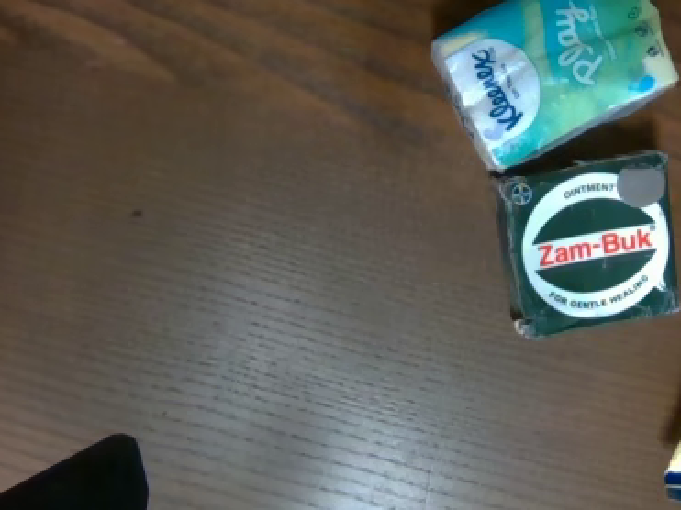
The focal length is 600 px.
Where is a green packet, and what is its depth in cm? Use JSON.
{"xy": [555, 61], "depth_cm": 20.3}
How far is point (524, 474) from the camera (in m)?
0.269
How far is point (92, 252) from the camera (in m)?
0.243
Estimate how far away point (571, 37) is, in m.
0.202
